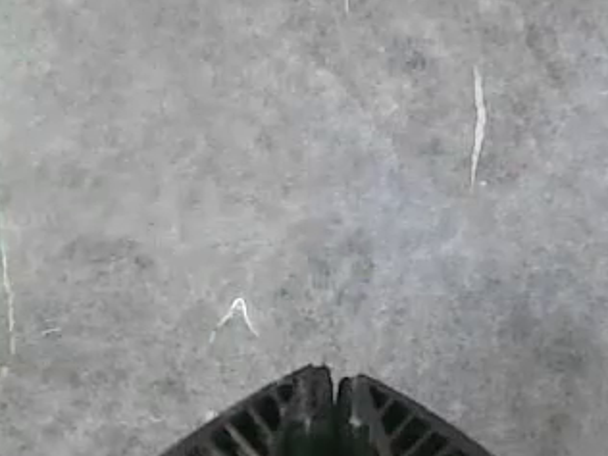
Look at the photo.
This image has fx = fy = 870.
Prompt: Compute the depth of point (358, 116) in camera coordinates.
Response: Around 19.5 centimeters.

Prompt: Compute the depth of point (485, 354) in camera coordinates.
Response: Around 16.9 centimeters.

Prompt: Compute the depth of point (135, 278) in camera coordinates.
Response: Around 19.1 centimeters.

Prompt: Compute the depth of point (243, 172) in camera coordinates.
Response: Around 19.5 centimeters.

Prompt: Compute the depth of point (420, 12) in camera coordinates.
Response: Around 20.2 centimeters.

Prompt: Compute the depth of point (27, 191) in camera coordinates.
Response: Around 20.4 centimeters.

